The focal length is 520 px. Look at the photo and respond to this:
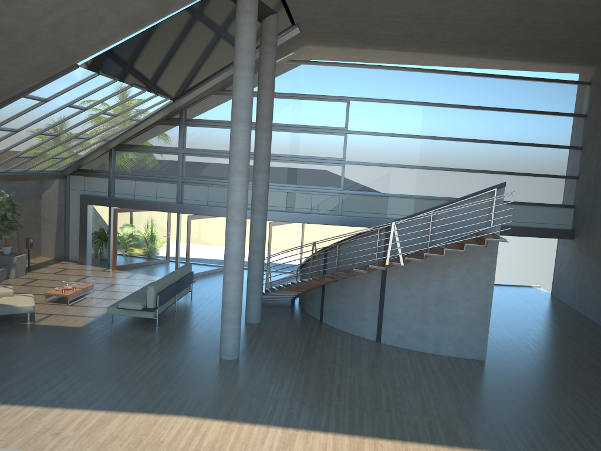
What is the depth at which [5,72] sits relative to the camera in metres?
8.54

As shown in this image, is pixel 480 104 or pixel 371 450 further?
pixel 480 104

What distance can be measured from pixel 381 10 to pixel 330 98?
4259 millimetres

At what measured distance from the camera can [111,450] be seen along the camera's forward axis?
21.5ft

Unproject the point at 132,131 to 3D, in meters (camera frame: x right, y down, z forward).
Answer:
(-4.93, -2.77, 15.30)

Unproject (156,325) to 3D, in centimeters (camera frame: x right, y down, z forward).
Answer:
(-314, 218, 1134)

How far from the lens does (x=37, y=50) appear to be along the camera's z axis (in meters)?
8.29

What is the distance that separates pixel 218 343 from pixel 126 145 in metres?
8.55

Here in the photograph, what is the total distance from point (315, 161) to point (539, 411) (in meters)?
9.25

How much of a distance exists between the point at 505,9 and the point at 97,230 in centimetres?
1551

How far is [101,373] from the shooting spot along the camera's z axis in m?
8.79

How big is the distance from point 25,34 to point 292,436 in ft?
22.8

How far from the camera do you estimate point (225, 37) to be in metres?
11.4

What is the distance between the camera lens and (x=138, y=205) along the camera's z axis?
638 inches

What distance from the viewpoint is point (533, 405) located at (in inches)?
341

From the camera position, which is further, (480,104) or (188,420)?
(480,104)

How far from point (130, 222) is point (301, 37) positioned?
25.8 feet

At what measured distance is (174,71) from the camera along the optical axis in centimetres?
1206

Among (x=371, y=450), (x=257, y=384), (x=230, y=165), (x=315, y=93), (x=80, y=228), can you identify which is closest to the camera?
(x=371, y=450)

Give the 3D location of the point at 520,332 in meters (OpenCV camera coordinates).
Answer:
(5.38, 2.62, 12.71)

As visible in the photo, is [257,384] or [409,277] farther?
[409,277]

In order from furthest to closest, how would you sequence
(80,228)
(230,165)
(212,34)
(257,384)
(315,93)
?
(80,228) > (315,93) > (212,34) > (230,165) > (257,384)

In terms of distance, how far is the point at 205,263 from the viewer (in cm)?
1656
